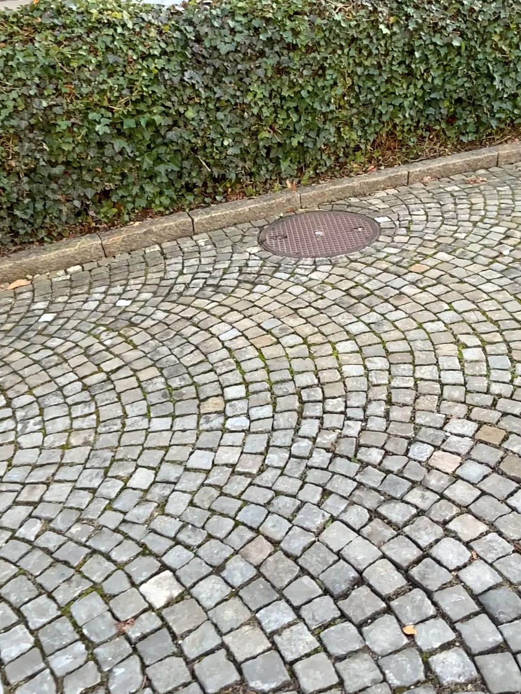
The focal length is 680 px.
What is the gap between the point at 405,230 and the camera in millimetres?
4040

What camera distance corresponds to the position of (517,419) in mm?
2460

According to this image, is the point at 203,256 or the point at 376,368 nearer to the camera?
the point at 376,368

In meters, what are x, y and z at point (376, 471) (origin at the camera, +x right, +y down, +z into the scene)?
(0.39, 0.42, 2.32)

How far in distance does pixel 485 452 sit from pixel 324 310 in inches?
47.2

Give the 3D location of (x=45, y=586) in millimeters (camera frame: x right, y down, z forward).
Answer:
(-638, 712, 2053)

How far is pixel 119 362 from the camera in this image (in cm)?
314

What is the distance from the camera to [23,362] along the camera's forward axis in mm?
3256

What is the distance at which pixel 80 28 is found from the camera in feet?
13.2

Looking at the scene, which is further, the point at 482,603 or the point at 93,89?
the point at 93,89

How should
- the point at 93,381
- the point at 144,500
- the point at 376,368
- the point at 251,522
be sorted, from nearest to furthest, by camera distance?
the point at 251,522, the point at 144,500, the point at 376,368, the point at 93,381

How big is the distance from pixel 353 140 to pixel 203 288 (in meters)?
1.84

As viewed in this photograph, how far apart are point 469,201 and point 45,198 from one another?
2666 millimetres

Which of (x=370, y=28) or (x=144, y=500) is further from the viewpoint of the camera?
(x=370, y=28)

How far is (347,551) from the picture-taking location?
204cm

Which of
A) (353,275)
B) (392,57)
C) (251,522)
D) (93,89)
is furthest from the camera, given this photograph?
(392,57)

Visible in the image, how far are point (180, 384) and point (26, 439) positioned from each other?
653 mm

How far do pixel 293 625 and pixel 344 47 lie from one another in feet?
12.5

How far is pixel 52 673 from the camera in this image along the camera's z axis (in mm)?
1807

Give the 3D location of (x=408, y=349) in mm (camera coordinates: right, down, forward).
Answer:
(640, 10, 2948)

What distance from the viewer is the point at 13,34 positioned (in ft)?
13.0

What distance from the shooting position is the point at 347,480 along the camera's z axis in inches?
90.6

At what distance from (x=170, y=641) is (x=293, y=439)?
88 cm
